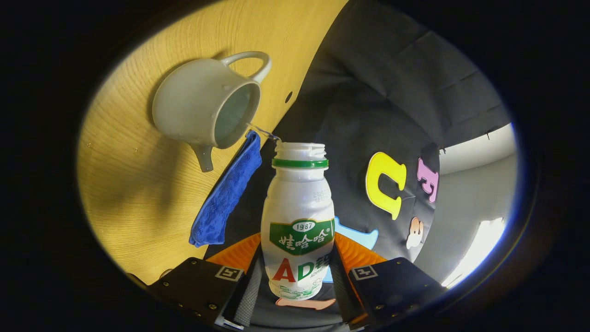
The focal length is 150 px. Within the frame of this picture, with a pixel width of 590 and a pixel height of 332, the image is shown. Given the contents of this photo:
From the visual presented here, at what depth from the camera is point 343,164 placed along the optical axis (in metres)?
0.582

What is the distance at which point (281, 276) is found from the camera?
8.9 centimetres

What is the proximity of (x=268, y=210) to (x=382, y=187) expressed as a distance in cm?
65.7

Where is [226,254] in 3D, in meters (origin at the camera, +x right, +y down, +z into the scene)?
(-0.051, 0.071, 0.082)

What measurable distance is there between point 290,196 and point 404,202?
0.833 meters

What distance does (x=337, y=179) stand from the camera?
1.828ft

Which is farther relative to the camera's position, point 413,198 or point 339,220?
point 413,198

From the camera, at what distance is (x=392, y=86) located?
519 mm

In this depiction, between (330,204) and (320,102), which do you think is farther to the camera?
(320,102)

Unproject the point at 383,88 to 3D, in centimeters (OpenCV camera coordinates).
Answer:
(44.9, -47.1, 54.2)

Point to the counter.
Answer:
[133, 198]

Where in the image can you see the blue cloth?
(226, 193)

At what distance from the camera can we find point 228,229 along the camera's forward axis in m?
0.452

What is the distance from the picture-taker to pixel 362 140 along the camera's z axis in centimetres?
63.6

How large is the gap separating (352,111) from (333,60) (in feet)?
1.031

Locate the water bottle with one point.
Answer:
(298, 216)

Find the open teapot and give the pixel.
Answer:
[203,103]

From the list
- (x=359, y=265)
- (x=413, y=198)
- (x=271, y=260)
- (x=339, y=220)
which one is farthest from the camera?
(x=413, y=198)

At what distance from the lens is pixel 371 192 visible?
0.567m

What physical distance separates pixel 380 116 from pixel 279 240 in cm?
77.8

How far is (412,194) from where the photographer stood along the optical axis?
674 mm
